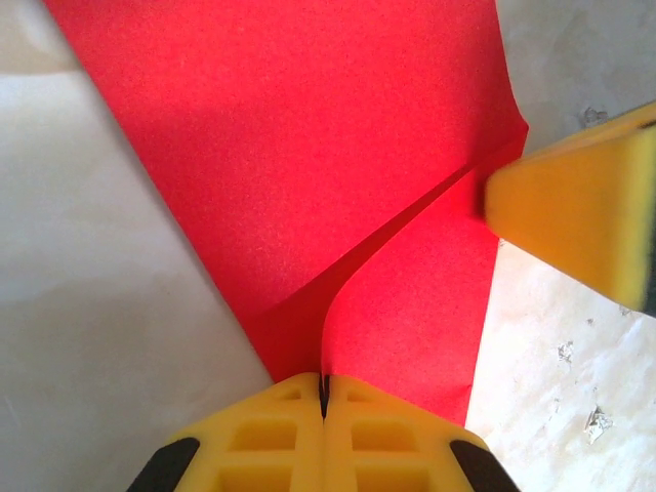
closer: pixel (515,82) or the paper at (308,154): The paper at (308,154)
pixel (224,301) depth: 84mm
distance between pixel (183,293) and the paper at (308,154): 39mm
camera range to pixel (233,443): 66mm
